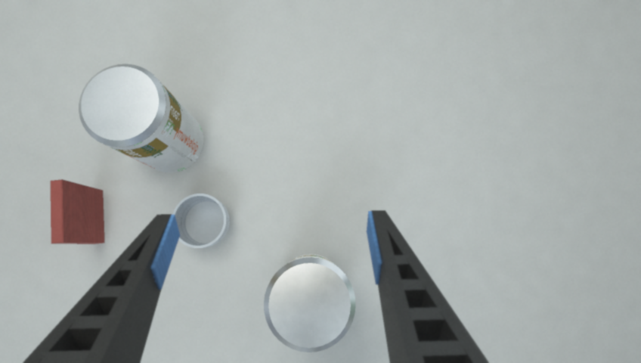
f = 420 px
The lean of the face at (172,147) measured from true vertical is 0 degrees.
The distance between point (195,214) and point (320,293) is 18.3 cm.
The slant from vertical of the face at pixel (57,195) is 88 degrees.
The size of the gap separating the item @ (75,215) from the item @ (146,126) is 5.1 cm.
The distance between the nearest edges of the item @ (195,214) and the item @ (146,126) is 3.3 cm.
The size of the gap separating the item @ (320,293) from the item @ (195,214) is 6.4 cm.
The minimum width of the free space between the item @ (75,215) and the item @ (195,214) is 7.7 cm.
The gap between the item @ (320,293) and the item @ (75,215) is 17.7 cm.
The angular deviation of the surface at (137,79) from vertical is 90 degrees.
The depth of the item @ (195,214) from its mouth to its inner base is 2.8 cm.
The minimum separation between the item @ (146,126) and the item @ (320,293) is 14.0 cm.
